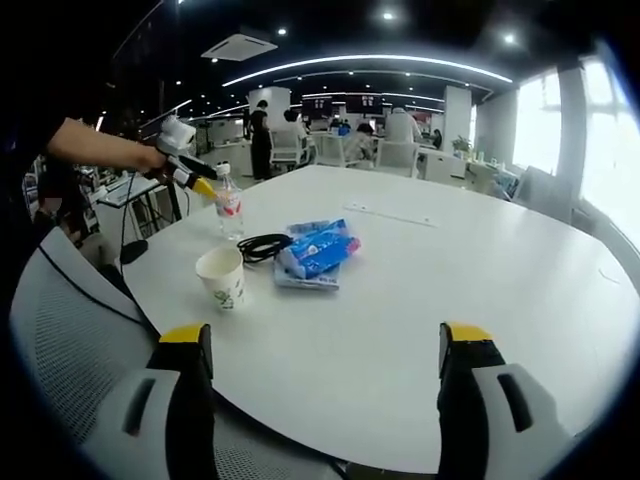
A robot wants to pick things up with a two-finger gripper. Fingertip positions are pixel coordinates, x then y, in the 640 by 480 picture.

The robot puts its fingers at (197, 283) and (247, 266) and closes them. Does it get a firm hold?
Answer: Yes

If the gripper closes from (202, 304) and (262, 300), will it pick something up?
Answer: No

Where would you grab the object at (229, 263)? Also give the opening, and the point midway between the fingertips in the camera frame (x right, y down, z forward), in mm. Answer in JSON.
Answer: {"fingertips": [[195, 286], [251, 267]], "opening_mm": 90, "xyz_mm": [-146, 60, 278]}

